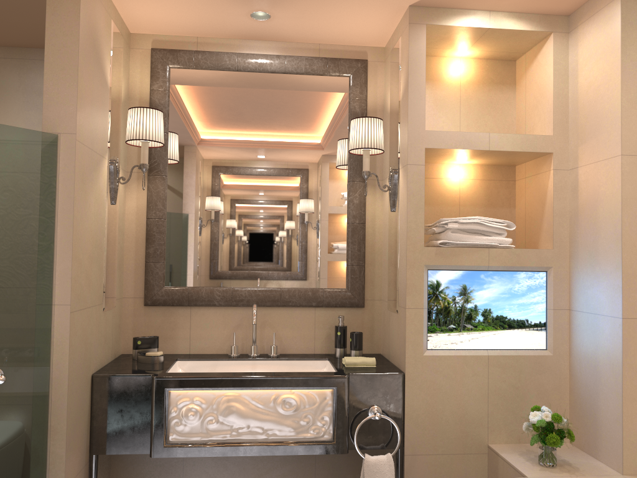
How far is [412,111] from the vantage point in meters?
2.47

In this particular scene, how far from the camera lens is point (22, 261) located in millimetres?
4383

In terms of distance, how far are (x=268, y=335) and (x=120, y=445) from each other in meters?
0.88

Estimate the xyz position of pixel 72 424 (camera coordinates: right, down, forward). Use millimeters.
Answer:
(-924, 695, 2072)

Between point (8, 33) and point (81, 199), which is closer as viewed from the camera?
point (81, 199)

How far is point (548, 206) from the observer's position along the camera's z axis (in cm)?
257

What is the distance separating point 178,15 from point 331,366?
1822mm

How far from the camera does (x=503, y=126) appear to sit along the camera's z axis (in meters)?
2.91

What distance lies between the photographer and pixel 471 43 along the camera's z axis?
2.70 m

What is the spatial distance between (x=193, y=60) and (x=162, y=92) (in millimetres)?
229

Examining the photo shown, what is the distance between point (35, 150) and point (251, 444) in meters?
3.53

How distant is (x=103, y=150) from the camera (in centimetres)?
240

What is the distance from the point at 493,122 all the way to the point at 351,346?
1383 millimetres

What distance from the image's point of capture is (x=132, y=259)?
2.81m

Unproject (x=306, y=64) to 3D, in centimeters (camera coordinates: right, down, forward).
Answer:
(-6, -91, 289)

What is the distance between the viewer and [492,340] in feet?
8.18

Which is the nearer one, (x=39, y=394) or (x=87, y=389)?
(x=87, y=389)

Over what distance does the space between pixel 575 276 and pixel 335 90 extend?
1.50 metres

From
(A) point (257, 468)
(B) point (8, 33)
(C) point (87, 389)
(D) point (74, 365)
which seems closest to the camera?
(D) point (74, 365)

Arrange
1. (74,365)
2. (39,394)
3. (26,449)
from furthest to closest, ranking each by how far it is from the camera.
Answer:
1. (26,449)
2. (39,394)
3. (74,365)

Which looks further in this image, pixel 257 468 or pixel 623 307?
pixel 257 468

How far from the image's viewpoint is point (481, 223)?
2493mm

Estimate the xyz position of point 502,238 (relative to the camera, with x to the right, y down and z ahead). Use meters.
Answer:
(0.84, 0.00, 2.51)
